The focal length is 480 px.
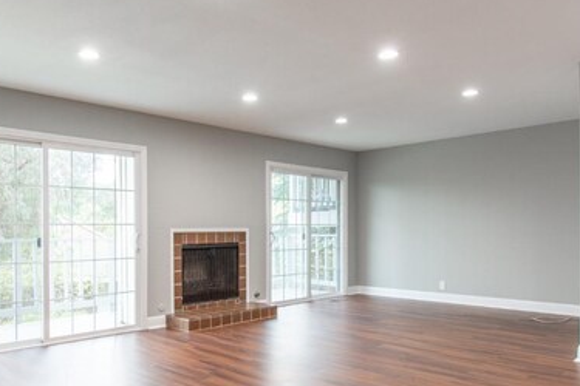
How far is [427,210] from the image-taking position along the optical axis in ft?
26.2

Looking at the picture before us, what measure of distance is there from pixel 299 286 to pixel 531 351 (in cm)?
379

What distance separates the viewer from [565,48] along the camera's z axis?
404cm

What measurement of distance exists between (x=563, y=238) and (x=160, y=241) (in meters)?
5.24

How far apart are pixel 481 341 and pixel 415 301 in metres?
2.77

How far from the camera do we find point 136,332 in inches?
207

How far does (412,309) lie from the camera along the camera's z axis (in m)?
6.93

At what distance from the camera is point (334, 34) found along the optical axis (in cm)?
359

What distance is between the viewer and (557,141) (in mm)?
6793

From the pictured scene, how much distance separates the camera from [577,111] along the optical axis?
6.22 meters

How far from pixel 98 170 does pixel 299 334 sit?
289 centimetres

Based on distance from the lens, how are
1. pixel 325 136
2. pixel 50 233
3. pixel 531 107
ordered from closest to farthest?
pixel 50 233, pixel 531 107, pixel 325 136

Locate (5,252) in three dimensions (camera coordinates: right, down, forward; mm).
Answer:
(-2788, 583, 4458)

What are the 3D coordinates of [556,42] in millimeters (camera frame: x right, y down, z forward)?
(1963, -1105, 3895)

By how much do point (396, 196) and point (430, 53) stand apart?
4.54 meters

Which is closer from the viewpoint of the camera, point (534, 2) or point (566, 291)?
point (534, 2)

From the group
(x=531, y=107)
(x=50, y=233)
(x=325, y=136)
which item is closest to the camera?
(x=50, y=233)

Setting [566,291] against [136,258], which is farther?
[566,291]

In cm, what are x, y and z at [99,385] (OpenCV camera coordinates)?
(-141, 143, 336)

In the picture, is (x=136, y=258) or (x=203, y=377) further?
(x=136, y=258)

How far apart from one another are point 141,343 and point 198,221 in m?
1.92

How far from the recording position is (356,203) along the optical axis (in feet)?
29.0

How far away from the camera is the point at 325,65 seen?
4270 mm
